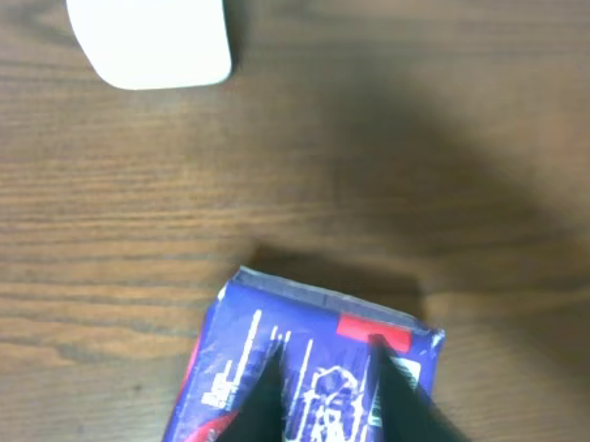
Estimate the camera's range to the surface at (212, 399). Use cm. 20.1 cm
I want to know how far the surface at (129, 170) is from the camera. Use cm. 29.3 cm
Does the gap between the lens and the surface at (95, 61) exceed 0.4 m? no
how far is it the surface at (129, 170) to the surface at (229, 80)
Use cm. 9.5 cm
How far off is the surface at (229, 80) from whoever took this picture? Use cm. 31.1 cm
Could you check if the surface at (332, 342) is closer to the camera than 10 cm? no
